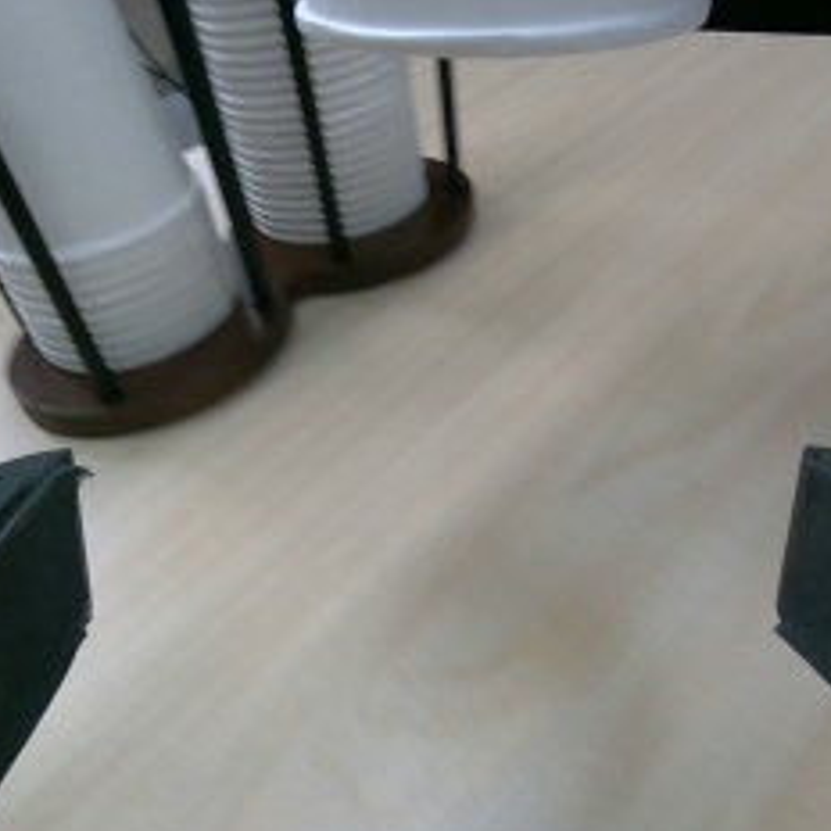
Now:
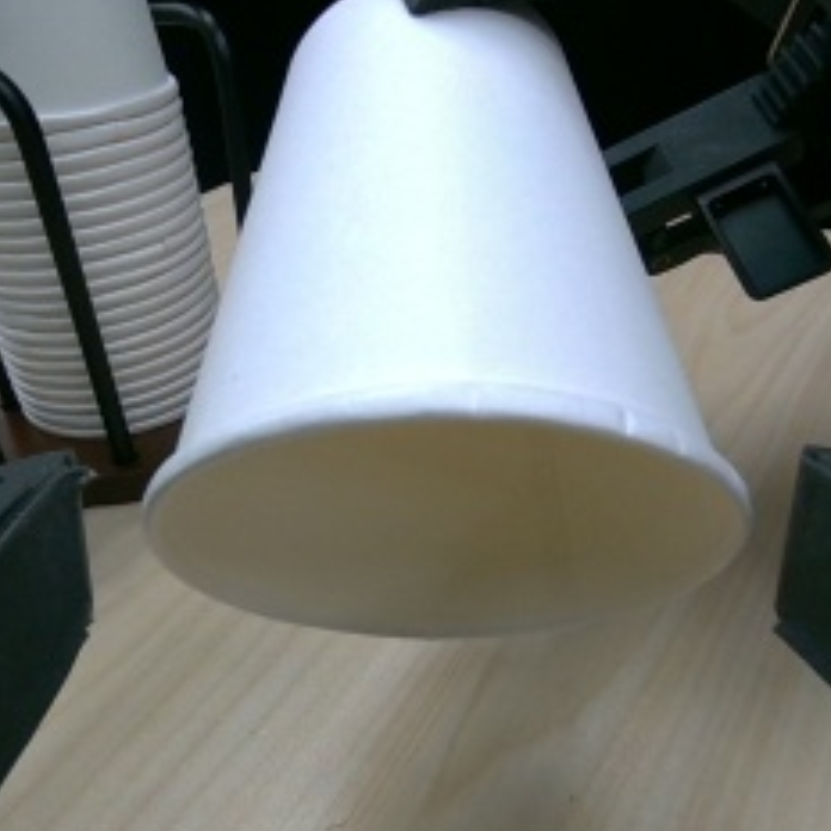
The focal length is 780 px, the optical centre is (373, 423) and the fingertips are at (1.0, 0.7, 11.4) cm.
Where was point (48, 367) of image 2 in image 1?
[282, 182]
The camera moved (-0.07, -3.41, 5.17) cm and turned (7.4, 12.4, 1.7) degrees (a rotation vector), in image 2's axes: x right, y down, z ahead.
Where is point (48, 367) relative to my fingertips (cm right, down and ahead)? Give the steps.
Same point in image 1: (282, 182)
Lens distortion: small
Without the rotation = (282, 182) rotated by (-7.4, -12.4, -1.7) degrees = (103, 285)
Shift in y = 285 − 367 = -82 px
Pixels from centre = 285 − 423 = -138 px
Depth = (focal length × move down − pixels from centre × move ahead) ÷ shift = (780 × (-3.41) − (-138) × 5.17) ÷ (-82) = (-2659.8 − (-713.46)) ÷ (-82) = -1946.34 ÷ (-82) = 23.7 cm
Right of the camera = (x − centre x) × depth ÷ focal length = (48 − 373) × 23.7 ÷ 780 = -9.9 cm
Down from the camera = (y − centre y) × depth ÷ focal length = (367 − 423) × 23.7 ÷ 780 = -1.7 cm
Offset = (right, down, depth) − fingertips = (-9.9, -1.7, 23.7) − (1.0, 0.7, 11.4) = (-10.9, -2.4, 12.3) cm
If I closed now, would that point be between the fingertips? no
